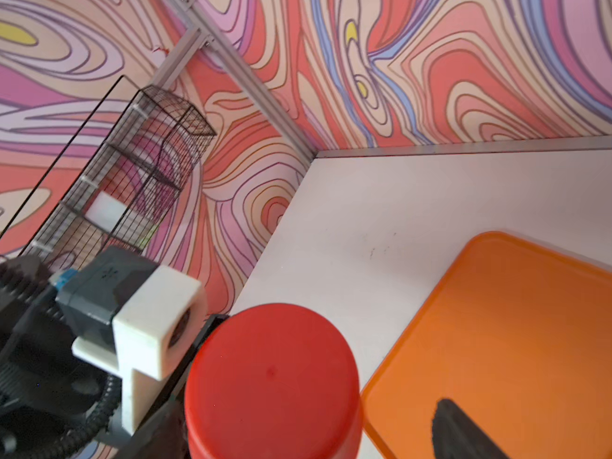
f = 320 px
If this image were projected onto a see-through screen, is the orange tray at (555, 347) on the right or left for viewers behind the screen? Left
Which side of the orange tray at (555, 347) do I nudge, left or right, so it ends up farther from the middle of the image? Left
